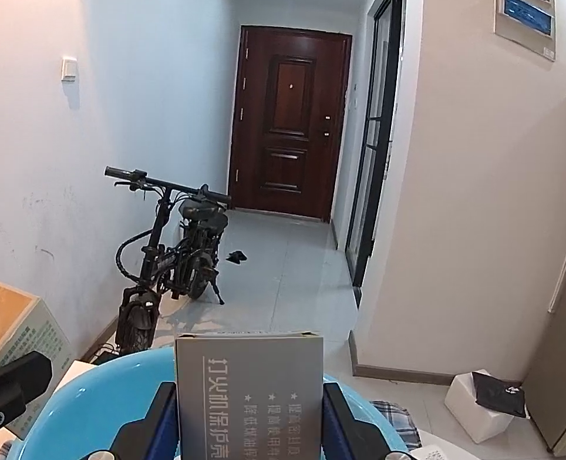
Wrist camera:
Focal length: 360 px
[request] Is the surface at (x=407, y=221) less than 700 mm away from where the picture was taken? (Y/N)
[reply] N
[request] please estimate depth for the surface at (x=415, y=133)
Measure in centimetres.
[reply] 125.9 cm
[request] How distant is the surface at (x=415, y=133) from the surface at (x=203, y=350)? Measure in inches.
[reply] 52.5 in
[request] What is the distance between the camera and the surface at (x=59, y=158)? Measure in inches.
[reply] 43.2 in
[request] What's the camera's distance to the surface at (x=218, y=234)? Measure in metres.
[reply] 1.958 m
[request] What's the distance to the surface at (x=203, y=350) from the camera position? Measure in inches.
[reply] 3.9 in
